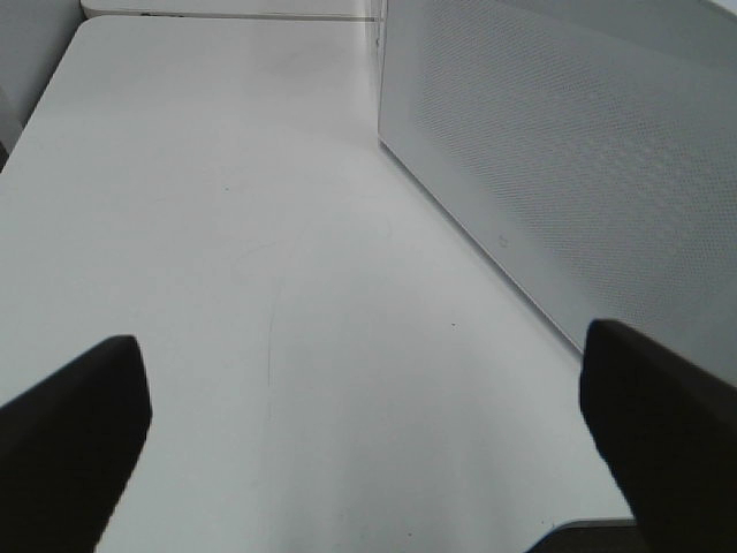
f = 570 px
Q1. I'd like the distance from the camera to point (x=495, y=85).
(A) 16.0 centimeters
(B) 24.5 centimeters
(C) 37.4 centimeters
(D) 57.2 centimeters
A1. (C) 37.4 centimeters

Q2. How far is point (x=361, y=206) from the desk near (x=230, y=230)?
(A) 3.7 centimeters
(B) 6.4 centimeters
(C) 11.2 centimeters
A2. (C) 11.2 centimeters

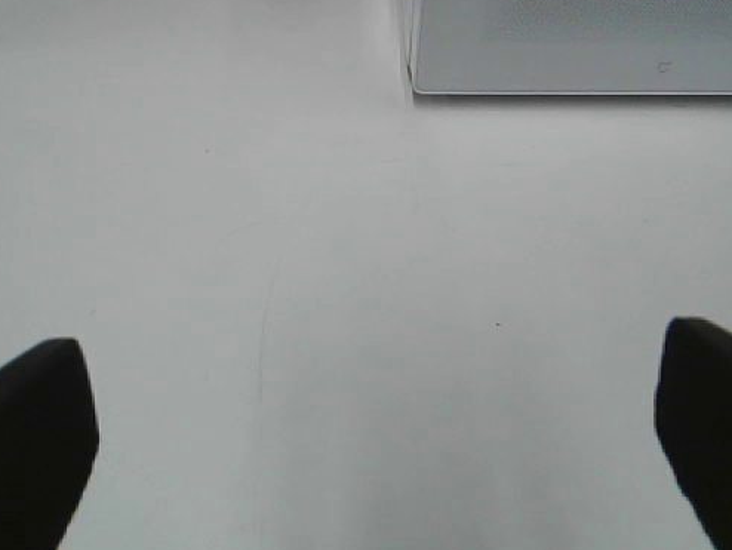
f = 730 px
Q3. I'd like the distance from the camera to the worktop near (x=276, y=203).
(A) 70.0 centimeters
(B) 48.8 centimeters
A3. (B) 48.8 centimeters

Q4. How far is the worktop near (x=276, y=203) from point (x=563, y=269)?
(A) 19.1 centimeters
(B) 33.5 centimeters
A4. (A) 19.1 centimeters

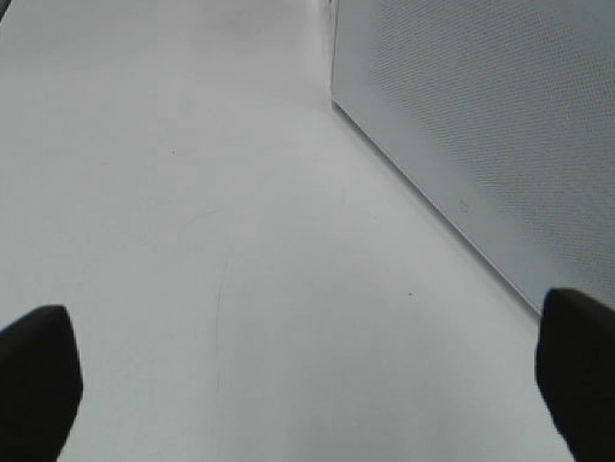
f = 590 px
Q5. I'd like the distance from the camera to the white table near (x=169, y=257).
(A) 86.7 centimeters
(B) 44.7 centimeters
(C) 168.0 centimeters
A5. (B) 44.7 centimeters

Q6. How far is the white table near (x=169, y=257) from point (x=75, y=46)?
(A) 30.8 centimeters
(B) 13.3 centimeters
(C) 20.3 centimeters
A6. (A) 30.8 centimeters

